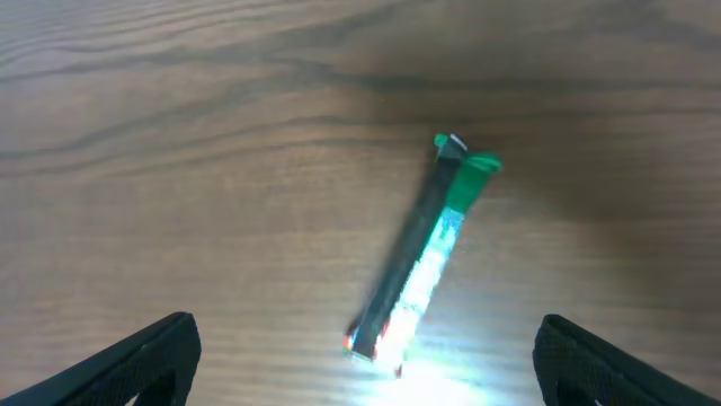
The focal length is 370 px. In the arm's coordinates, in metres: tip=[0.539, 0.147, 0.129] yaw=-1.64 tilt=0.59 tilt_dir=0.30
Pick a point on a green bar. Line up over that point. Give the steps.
Green bar: at (423, 250)
Spot straight below the gripper: (410, 279)
Error right in the image ≈ 0.007 m
Error up in the image ≈ 0.017 m
Image right, in the arm's axes = (cos(yaw), sin(yaw)) = (cos(-1.64), sin(-1.64)) = (-0.069, -0.998)
Image up, in the arm's axes = (-sin(yaw), cos(yaw)) = (0.998, -0.069)
Move = error right · image right + error up · image up = 0.007 · (-0.069, -0.998) + 0.017 · (0.998, -0.069) = (0.016, -0.008) m
New position = tip + move = (0.539, 0.147) + (0.016, -0.008) = (0.555, 0.139) m
Distance to move = √(0.016² + (-0.008)²) = 0.018 m
Lined up before moving (within 0.02 m)? 0.018 < 0.02, so yes
